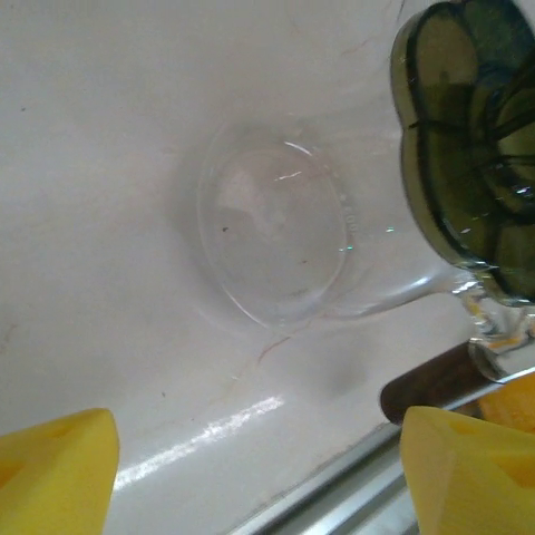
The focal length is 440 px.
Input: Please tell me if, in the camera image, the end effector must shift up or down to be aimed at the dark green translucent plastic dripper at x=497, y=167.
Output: up
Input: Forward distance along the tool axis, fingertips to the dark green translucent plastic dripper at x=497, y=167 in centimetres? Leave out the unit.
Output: 4.9
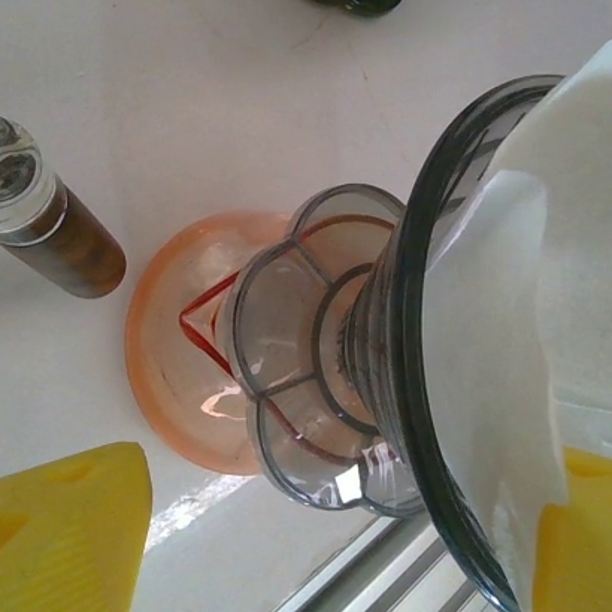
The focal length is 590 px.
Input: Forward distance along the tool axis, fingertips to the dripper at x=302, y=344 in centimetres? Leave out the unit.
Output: 6.1
